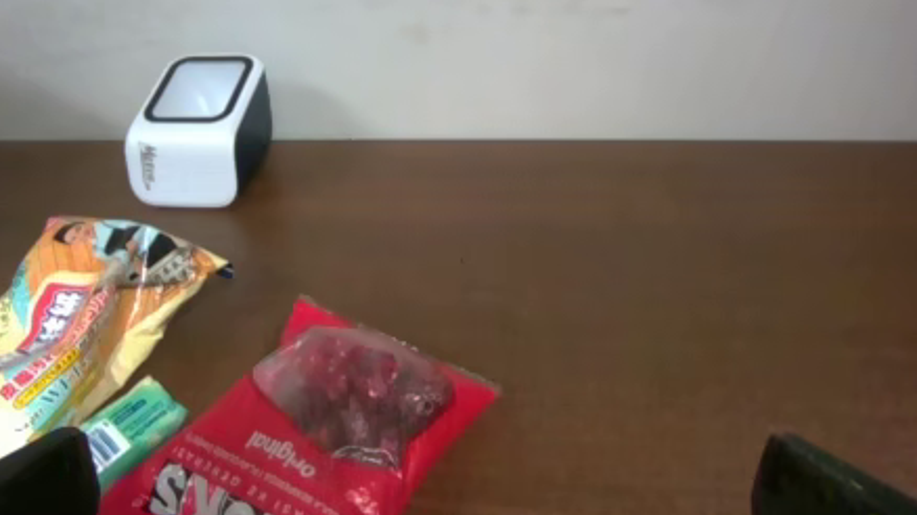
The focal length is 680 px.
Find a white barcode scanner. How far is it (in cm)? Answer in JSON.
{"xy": [197, 124], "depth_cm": 51.8}
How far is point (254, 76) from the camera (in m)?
0.555
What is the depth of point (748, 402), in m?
0.327
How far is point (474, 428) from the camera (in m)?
0.323
